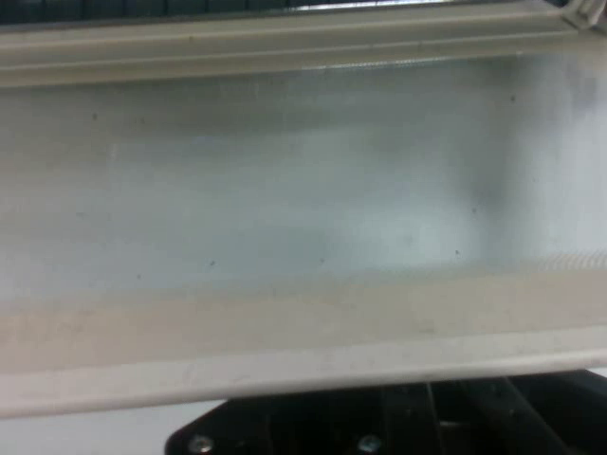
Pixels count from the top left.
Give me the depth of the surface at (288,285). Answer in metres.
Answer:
That's 0.310 m.
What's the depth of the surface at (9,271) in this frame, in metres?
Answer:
0.313 m, roughly.
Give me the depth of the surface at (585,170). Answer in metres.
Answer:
Roughly 0.337 m from the viewpoint.
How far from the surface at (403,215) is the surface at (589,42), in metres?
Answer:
Somewhere around 0.157 m.
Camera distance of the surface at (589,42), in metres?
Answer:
Roughly 0.348 m.
